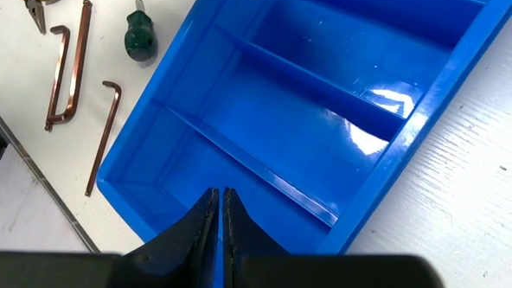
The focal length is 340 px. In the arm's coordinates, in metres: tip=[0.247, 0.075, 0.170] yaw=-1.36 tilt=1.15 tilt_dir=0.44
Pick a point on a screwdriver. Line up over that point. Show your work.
Screwdriver: pixel (140, 40)
Spot straight below the gripper: (311, 212)
Gap right in the image: about -0.181 m
Gap up in the image: about 0.195 m
Image right, in the arm's axes = (cos(yaw), sin(yaw)) = (cos(-1.36), sin(-1.36)) = (0.209, -0.978)
Image up, in the arm's axes = (-sin(yaw), cos(yaw)) = (0.978, 0.209)
Move = gap right * image right + gap up * image up = -0.181 * (0.209, -0.978) + 0.195 * (0.978, 0.209) = (0.153, 0.218) m
Goal = tip + move = (0.247, 0.075) + (0.153, 0.218) = (0.400, 0.293) m
Length of the move = sqrt(0.153^2 + 0.218^2) = 0.266 m
Already lined up (within 0.02 m)? 0.266 >= 0.02, so no
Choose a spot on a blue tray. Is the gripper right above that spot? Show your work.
Blue tray: pixel (296, 97)
Spot straight below the gripper: (311, 212)
Gap right in the image: about -0.009 m
Gap up in the image: about 0.104 m
Image right, in the arm's axes = (cos(yaw), sin(yaw)) = (cos(-1.36), sin(-1.36)) = (0.209, -0.978)
Image up, in the arm's axes = (-sin(yaw), cos(yaw)) = (0.978, 0.209)
Move = gap right * image right + gap up * image up = -0.009 * (0.209, -0.978) + 0.104 * (0.978, 0.209) = (0.100, 0.031) m
Goal = tip + move = (0.247, 0.075) + (0.100, 0.031) = (0.347, 0.106) m
Length of the move = sqrt(0.100^2 + 0.031^2) = 0.105 m
Lined up (within 0.02 m)? 0.105 >= 0.02, so no
